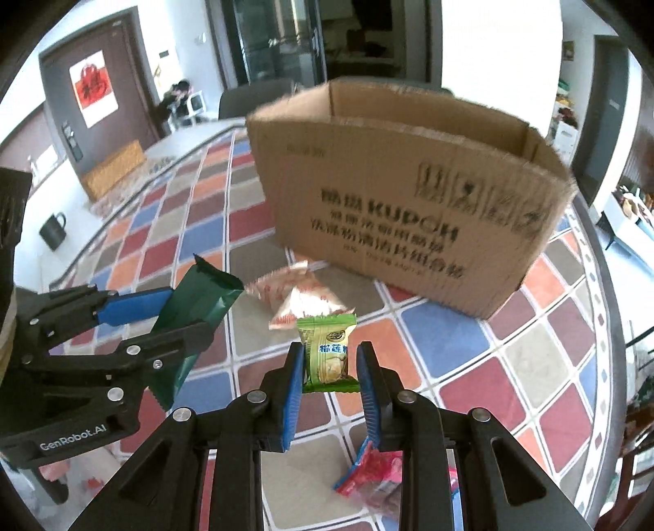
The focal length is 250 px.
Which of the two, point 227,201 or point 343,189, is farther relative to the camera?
point 227,201

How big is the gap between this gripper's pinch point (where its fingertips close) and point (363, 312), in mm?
98

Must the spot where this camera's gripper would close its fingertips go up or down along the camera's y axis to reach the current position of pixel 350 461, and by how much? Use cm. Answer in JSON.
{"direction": "down", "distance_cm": 9.3}

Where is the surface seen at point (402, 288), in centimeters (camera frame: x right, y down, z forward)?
(6.6, 0.6, 22.6)

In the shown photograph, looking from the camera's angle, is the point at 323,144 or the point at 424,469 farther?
the point at 323,144

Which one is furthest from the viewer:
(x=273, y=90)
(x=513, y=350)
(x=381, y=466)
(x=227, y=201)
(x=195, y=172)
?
(x=273, y=90)

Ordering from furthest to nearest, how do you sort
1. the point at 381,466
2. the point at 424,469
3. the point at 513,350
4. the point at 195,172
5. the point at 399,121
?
the point at 195,172
the point at 399,121
the point at 513,350
the point at 381,466
the point at 424,469

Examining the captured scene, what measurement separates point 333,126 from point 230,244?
0.21 m

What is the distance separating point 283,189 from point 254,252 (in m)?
0.10

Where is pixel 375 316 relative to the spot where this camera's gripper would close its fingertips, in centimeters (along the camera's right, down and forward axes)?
(3.8, -0.6, 9.0)

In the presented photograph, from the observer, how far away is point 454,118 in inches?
7.64

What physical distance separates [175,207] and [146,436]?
1.221 ft

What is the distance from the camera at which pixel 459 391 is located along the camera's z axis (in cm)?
16.9

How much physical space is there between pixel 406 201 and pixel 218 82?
84.27 inches

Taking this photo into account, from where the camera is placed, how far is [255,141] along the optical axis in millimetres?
170

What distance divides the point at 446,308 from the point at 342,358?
0.15 meters

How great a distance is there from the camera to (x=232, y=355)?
20.7 cm

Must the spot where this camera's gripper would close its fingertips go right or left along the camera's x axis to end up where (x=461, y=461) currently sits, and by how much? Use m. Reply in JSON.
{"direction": "right", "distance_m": 0.040}

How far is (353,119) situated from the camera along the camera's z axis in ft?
0.83

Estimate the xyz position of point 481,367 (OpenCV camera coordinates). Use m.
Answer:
(0.128, 0.072, 0.177)

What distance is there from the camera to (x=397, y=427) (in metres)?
0.07

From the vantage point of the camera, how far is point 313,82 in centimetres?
127.3

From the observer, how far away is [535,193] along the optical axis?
0.10 metres

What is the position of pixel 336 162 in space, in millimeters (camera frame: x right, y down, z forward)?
(4, -79, 154)

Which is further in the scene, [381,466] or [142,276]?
[142,276]

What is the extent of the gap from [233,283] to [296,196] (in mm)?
102

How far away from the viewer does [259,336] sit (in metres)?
0.22
